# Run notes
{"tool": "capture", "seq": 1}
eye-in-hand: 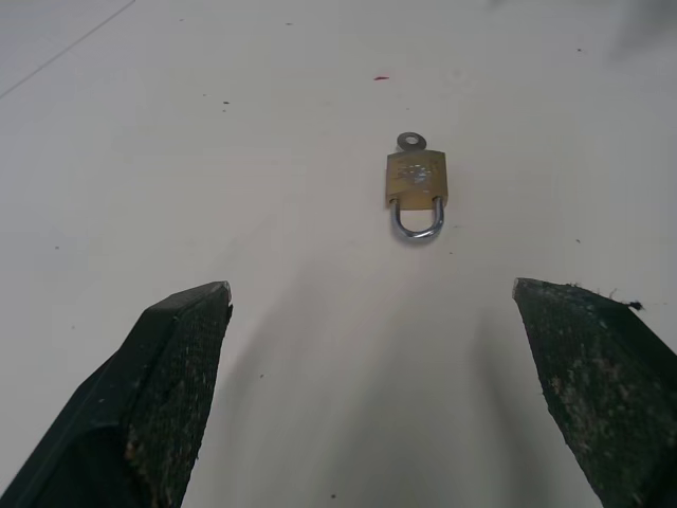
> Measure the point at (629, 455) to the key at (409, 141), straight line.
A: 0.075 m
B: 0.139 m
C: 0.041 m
B
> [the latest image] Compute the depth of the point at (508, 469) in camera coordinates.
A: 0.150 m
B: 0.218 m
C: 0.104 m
C
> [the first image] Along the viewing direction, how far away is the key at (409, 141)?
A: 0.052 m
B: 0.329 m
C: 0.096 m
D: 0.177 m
D
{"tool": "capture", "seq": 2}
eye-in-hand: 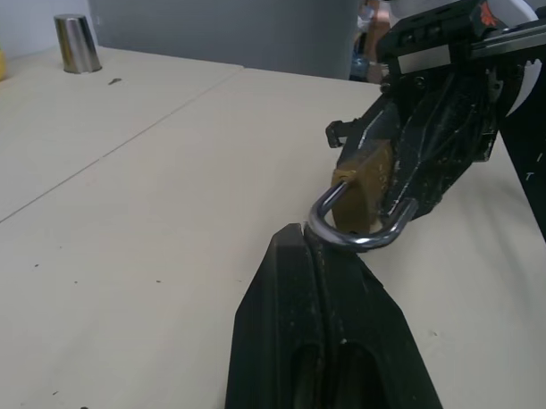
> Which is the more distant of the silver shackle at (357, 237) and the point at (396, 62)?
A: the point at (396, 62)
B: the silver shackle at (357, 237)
A
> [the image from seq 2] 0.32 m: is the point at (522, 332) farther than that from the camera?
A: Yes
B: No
B
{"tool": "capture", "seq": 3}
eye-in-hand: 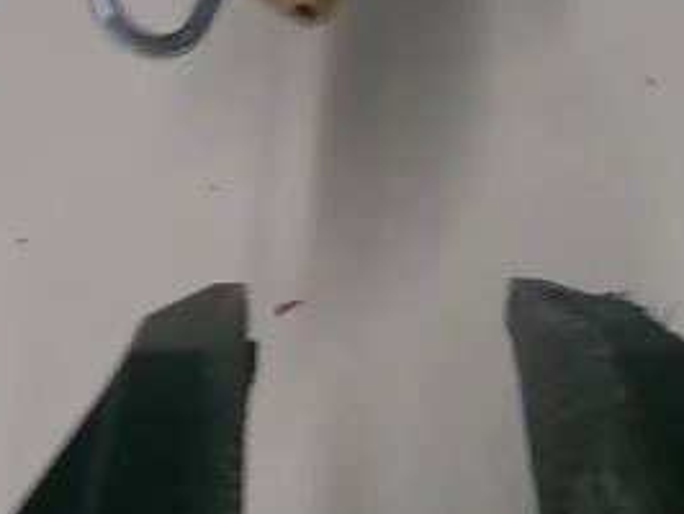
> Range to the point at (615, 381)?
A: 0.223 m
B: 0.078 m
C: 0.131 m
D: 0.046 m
B
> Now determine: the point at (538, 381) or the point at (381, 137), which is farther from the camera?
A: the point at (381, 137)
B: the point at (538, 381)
A
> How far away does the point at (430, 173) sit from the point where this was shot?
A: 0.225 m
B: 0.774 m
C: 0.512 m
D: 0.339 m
A
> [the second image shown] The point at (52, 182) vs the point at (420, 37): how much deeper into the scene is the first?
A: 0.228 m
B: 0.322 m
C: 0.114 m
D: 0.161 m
D
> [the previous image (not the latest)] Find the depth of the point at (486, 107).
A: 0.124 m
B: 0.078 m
A
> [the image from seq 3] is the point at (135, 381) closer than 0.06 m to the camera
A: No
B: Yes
A
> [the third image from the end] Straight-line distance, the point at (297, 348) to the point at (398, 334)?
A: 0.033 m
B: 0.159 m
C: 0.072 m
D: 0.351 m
A
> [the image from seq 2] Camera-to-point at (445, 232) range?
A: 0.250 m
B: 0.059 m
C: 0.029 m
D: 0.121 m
A
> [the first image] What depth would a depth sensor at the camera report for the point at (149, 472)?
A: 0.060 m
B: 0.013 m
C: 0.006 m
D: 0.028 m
A
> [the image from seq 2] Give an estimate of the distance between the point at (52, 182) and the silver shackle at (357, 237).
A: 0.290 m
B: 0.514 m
A
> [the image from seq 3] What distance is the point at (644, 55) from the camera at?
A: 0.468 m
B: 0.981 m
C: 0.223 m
C
